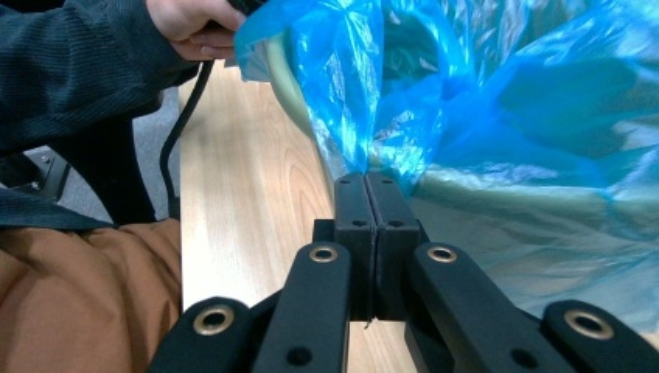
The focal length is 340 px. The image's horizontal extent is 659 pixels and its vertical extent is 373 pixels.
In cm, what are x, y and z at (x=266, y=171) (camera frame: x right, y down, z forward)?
(-6.9, -1.6, 37.6)

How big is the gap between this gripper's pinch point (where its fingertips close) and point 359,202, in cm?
2.0

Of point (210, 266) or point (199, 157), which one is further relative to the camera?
point (199, 157)

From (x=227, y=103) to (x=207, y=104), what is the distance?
28mm

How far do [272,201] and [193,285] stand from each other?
4.25 inches

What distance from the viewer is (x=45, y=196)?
125.0 cm

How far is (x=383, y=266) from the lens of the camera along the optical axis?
0.08 m

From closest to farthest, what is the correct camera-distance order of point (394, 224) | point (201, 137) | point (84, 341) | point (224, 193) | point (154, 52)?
point (394, 224) → point (84, 341) → point (154, 52) → point (224, 193) → point (201, 137)

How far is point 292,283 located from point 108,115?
381 mm

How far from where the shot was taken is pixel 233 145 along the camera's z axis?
40.8 cm

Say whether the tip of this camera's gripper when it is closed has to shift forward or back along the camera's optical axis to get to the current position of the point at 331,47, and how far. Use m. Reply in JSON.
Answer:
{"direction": "forward", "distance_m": 0.052}

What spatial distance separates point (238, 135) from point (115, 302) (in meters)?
0.22

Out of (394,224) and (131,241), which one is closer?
(394,224)

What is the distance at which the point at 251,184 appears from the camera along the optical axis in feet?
1.20

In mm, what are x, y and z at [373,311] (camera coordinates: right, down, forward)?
(11, 32, 85)

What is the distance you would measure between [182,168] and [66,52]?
0.15 m

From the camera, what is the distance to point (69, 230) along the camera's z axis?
369mm

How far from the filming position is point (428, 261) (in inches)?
2.77

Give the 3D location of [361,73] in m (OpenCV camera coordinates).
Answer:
(0.015, -0.053, 0.159)

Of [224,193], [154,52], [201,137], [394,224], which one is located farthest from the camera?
[201,137]

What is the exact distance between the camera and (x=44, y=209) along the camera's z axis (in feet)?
1.15

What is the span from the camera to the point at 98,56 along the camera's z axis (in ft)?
1.04

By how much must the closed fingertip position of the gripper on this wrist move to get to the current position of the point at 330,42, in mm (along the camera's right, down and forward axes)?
(-8, -77, 53)

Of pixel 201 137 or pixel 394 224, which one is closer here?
pixel 394 224

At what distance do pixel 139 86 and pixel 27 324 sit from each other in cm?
22.6

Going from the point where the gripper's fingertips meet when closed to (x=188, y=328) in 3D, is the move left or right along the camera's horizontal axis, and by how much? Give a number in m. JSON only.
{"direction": "left", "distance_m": 0.032}

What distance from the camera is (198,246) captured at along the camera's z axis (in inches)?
12.62
